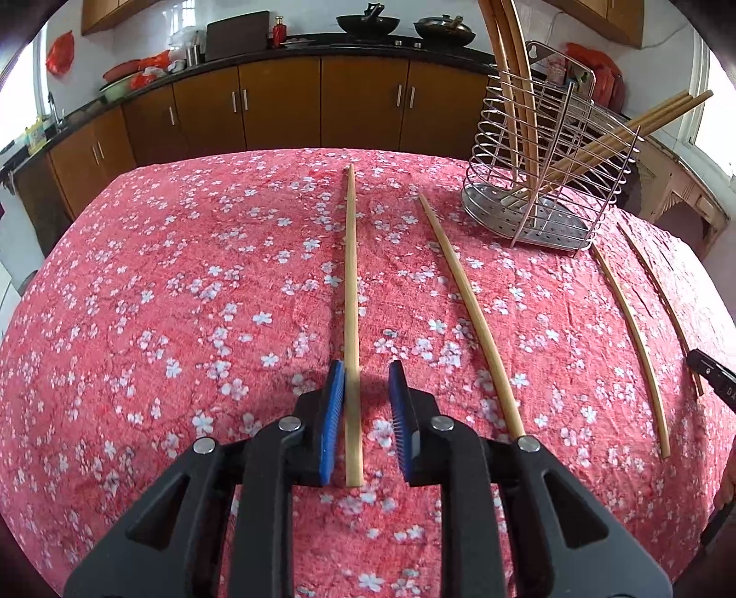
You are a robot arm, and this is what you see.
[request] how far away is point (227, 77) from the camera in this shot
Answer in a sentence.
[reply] I'd estimate 34 in.
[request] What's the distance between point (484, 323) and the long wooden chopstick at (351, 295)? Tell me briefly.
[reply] Roughly 3 in in a straight line.
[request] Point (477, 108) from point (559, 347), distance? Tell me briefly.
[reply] 53 in or so.
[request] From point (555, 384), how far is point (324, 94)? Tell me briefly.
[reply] Around 52 in, point to point.
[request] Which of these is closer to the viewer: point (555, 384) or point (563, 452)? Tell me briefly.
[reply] Looks like point (563, 452).
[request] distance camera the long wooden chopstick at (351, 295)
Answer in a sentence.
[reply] I'd say 6 in.
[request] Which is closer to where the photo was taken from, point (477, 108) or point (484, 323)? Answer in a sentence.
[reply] That would be point (484, 323).
